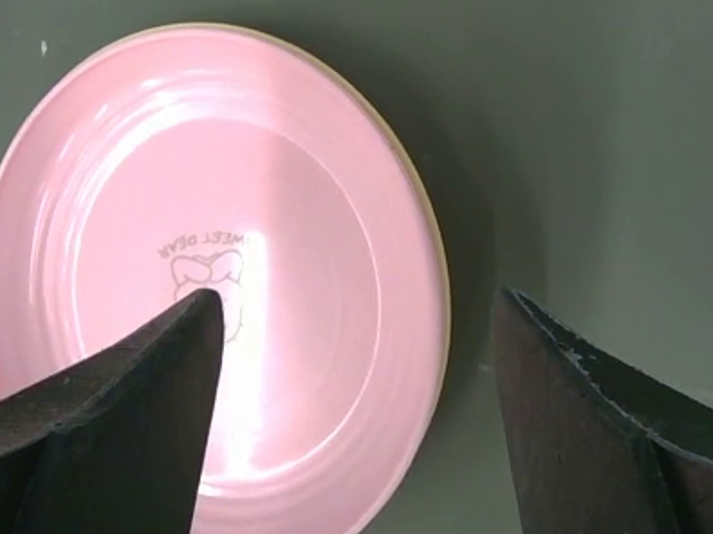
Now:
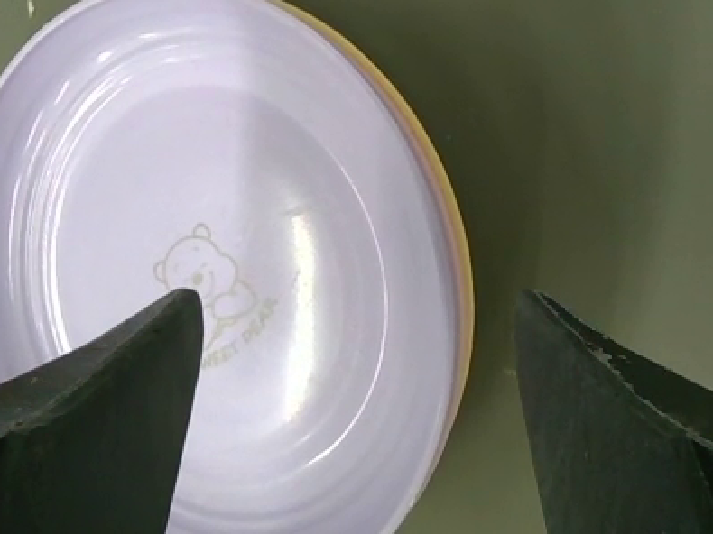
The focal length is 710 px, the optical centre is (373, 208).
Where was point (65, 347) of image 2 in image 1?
[84, 353]
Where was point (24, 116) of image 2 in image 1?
[49, 146]
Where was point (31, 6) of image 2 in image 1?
[44, 46]
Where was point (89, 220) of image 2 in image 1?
[105, 241]
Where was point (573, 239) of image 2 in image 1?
[537, 248]
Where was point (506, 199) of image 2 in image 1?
[479, 215]
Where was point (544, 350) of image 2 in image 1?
on the gripper
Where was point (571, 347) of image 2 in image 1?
on the gripper
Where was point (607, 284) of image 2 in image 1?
[567, 286]
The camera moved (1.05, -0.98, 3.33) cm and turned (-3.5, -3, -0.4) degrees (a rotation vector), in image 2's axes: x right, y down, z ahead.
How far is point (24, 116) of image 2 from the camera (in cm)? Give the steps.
Match in image 1: (49, 146)
Lens distortion: small
With the camera's turn undone = (49, 146) rotated by (3.5, 3, 0.4) degrees = (91, 102)
Parallax in x = 91 - 24 = 67 px
Pixels from centre = 91 - 373 = -282 px
Depth = (focal length * move right - pixels from centre * move ahead) / parallax = (710 * 1.05 - (-282) * 3.33) / 67 = (745.5 - (-939.06)) / 67 = 1684.56 / 67 = 25.1 cm
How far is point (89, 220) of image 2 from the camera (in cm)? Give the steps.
Match in image 1: (105, 241)
Lens distortion: small
With the camera's turn undone = (105, 241) rotated by (3.5, 3, 0.4) degrees = (147, 196)
Parallax in x = 147 - 89 = 58 px
Pixels from centre = 147 - 373 = -226 px
Depth = (focal length * move right - pixels from centre * move ahead) / parallax = (710 * 1.05 - (-226) * 3.33) / 58 = (745.5 - (-752.58)) / 58 = 1498.08 / 58 = 25.8 cm
